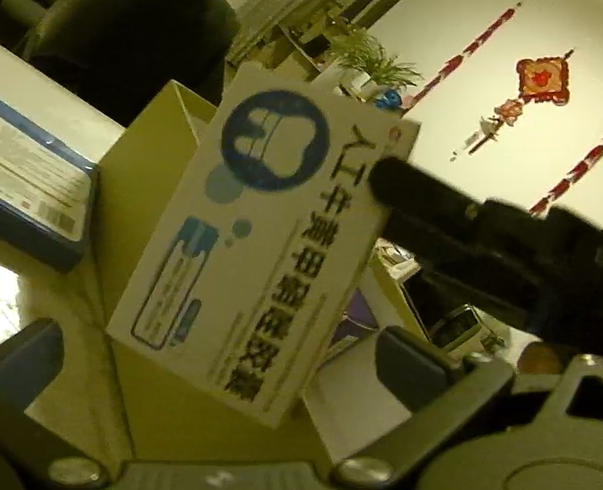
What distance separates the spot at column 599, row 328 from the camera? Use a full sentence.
Seen from the camera, the spot at column 599, row 328 lies at a depth of 0.176 metres.

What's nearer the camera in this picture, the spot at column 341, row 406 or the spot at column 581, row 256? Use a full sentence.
Of the spot at column 581, row 256 and the spot at column 341, row 406, the one nearer the lens is the spot at column 581, row 256.

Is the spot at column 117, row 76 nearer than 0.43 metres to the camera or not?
no

